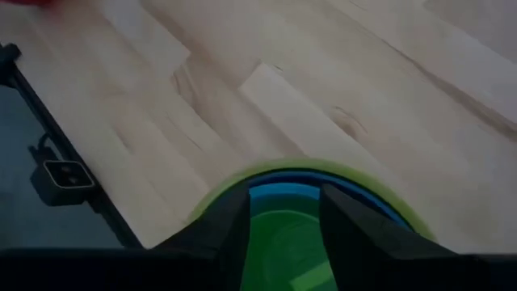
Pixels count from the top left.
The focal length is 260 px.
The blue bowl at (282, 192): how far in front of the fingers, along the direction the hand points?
Roughly 2.5 inches.
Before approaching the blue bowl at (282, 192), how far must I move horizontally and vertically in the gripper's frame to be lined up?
Right 0.2 inches / down 1.5 inches.
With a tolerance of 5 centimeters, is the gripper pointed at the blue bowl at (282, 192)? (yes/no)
Yes
